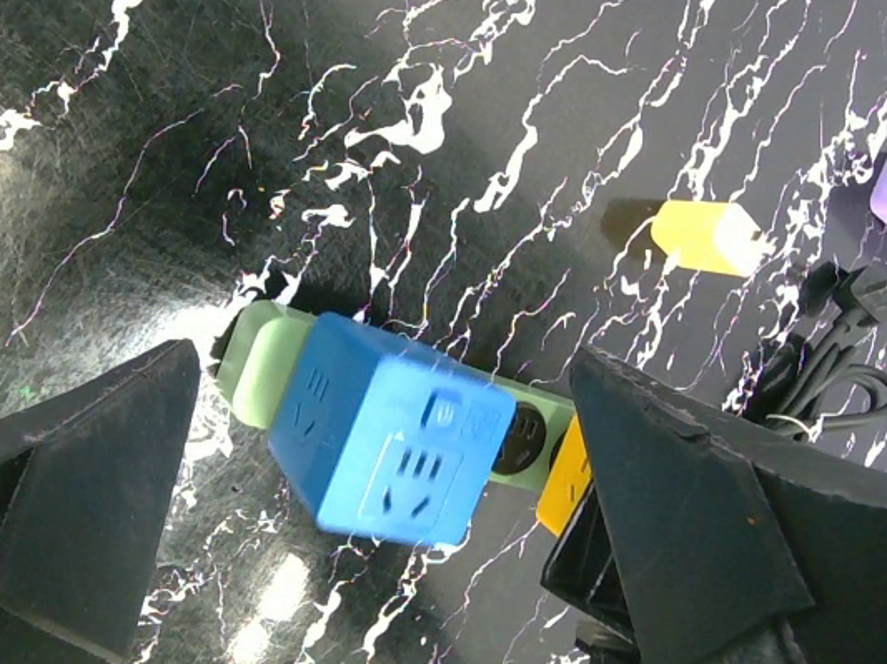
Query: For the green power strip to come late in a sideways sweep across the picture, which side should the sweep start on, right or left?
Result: right
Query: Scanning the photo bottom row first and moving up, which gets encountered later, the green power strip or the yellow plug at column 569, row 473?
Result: the green power strip
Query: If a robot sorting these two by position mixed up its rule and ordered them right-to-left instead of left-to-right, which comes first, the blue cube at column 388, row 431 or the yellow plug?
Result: the yellow plug
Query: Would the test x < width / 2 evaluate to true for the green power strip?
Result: yes
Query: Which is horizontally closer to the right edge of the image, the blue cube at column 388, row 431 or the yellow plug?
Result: the yellow plug
